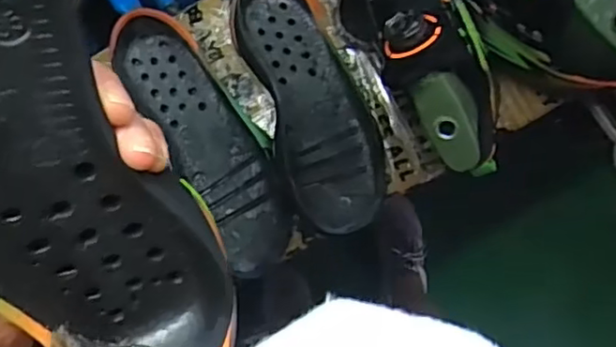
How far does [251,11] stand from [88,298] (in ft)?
1.141

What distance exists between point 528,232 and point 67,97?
49.23 inches

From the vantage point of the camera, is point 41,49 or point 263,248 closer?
point 41,49

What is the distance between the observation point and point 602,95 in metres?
0.671

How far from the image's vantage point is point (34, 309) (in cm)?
23.6

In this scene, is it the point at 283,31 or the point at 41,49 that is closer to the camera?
the point at 41,49

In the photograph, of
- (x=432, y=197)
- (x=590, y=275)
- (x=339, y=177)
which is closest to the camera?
(x=339, y=177)

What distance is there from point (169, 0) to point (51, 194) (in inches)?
16.83

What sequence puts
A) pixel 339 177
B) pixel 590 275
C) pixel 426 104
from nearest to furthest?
pixel 426 104 → pixel 339 177 → pixel 590 275

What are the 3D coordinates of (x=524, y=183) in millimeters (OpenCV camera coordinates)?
(438, 19, 1323)

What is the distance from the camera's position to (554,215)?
50.50 inches

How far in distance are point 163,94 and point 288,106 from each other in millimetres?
111

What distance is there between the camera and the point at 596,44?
46.3cm

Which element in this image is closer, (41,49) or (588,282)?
(41,49)

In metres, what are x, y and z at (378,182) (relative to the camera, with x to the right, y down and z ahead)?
(0.058, 0.007, 0.534)

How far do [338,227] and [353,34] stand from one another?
175mm

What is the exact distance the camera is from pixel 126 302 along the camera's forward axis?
25.8 centimetres

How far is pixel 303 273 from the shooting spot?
1244mm

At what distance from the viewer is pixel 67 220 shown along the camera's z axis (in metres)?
0.223

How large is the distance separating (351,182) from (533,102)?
18.1 cm

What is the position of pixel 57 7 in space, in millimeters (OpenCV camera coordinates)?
(-74, -49, 180)

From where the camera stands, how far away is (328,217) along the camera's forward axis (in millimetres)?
519

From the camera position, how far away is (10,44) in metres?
0.185
